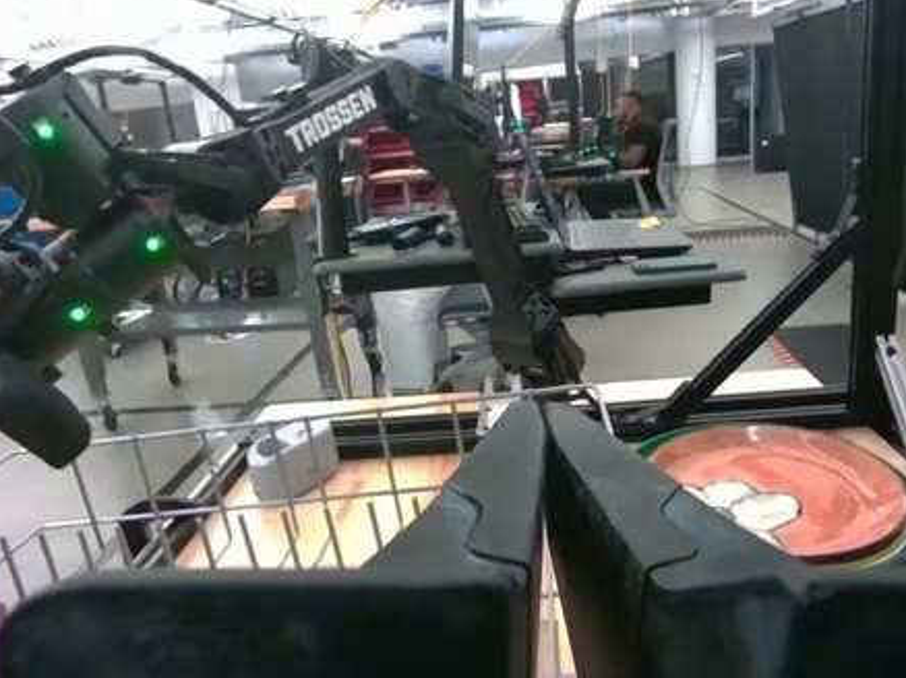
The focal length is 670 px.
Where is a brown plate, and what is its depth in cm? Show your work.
Location: (791, 480)
Edges: (697, 430), (893, 538)
Size in the image = sqrt((893 - 697)^2 + (538 - 430)^2) = 224 px
Physical size ≈ 20.4 cm
Depth = focal length * physical size / size in the image = 670 * 20.4 / 224 = 61.0 cm
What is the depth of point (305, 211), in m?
2.630
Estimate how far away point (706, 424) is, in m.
0.757
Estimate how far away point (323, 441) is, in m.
0.753
